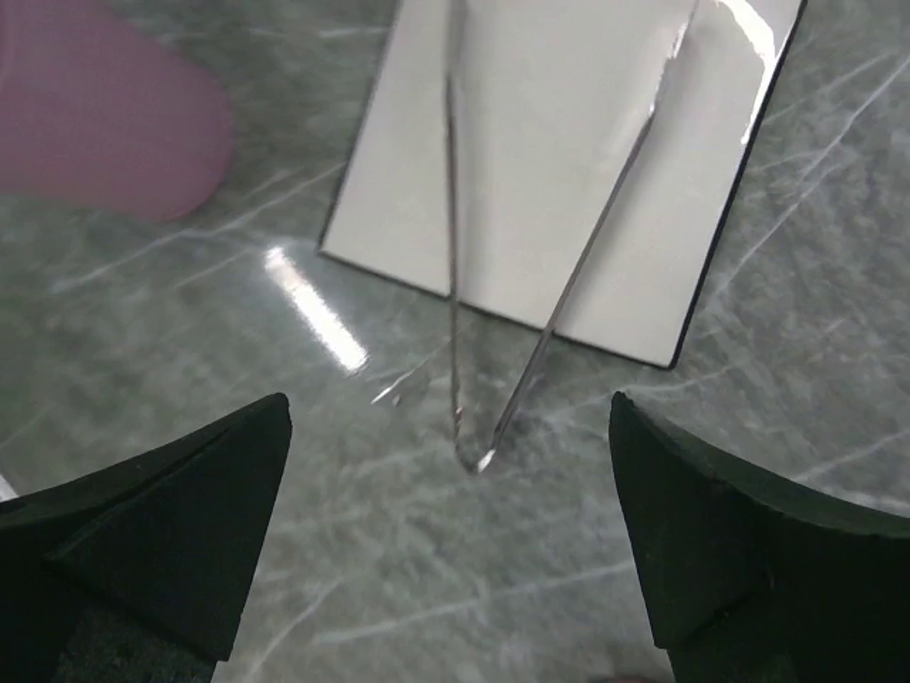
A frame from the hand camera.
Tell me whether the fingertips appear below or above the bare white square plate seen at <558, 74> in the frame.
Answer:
below
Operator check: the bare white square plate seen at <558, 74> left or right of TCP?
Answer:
right
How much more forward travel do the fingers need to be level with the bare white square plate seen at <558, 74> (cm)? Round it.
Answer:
~24 centimeters
